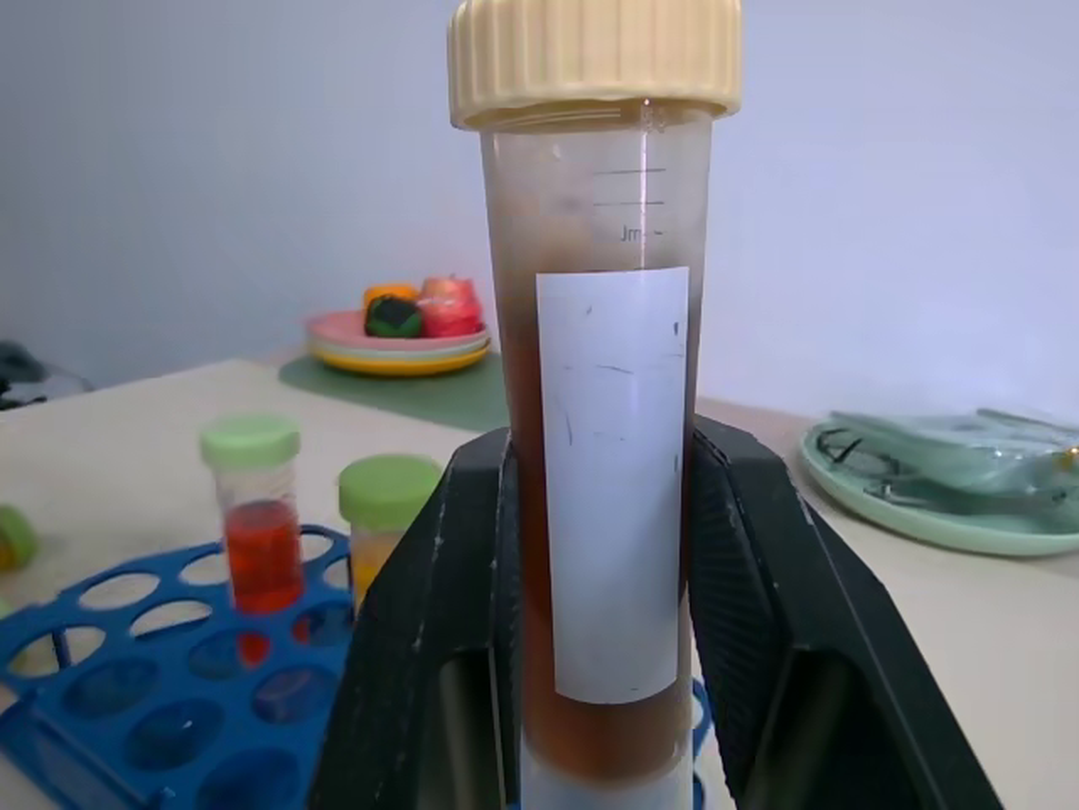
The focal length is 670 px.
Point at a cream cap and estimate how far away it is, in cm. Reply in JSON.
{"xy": [518, 51], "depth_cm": 6.7}
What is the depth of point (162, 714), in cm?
20.8
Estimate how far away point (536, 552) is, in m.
0.088
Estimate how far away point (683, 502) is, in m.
0.086
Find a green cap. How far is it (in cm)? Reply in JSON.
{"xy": [383, 490], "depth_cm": 20.2}
